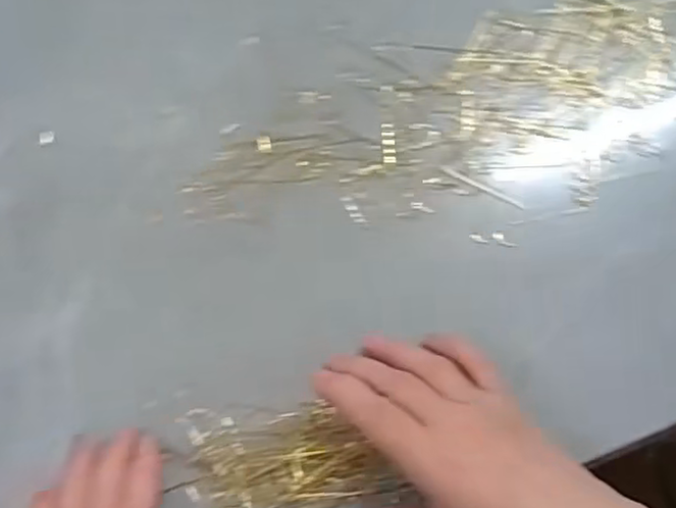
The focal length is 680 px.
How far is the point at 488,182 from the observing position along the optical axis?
40.9cm

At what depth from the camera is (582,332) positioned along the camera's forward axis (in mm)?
371

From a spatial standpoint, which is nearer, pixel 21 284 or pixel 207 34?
pixel 21 284

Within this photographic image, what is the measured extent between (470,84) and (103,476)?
306 millimetres

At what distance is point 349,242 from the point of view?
0.41 m

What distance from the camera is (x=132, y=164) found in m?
0.45

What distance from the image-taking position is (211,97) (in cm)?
45.7

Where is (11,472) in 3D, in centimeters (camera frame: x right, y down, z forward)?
(-16.9, 11.8, 38.6)

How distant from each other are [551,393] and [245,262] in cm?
18.9

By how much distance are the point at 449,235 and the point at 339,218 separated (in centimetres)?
6.5

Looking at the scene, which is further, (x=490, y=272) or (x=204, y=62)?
(x=204, y=62)

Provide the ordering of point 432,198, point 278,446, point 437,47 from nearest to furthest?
point 278,446, point 432,198, point 437,47

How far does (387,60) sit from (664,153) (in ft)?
0.60

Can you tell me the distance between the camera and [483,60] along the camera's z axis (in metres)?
0.44

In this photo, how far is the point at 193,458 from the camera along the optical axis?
1.218 ft

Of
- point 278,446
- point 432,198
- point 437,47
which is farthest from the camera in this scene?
point 437,47

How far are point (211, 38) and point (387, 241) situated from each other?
17.5cm

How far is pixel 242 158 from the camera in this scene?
43.9 cm

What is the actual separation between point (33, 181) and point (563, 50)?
0.33 metres

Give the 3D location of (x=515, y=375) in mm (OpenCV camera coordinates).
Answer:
(99, 67, 365)

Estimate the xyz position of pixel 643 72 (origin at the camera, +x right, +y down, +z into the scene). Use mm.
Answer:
(196, -116, 428)

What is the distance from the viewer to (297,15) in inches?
18.52
